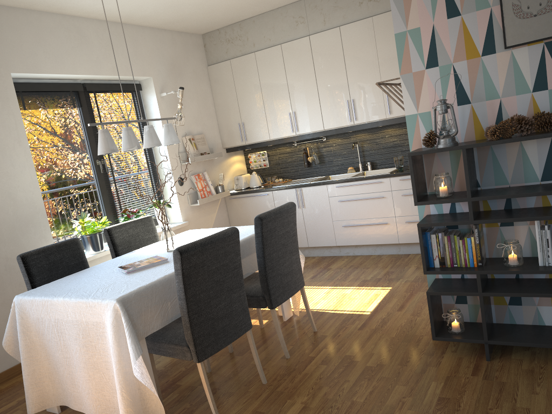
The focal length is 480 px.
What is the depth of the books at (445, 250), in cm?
274.8
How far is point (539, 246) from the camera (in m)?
2.490
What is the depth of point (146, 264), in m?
3.036
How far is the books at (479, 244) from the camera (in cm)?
265.1
